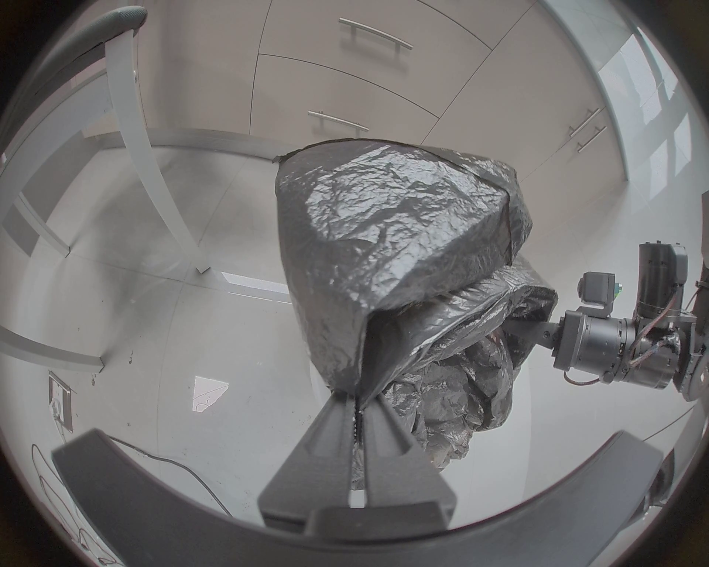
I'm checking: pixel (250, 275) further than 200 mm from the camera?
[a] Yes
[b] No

[a]

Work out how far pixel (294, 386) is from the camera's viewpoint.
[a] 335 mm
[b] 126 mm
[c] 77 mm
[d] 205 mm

[a]

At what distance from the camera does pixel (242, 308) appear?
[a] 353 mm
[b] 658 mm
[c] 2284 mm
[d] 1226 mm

[a]

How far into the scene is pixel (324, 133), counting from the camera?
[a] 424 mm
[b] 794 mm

[a]

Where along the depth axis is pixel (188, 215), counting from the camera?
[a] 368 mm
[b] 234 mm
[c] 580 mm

[a]

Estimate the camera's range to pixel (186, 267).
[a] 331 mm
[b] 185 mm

[a]

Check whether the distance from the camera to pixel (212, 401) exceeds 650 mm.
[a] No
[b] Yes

[a]

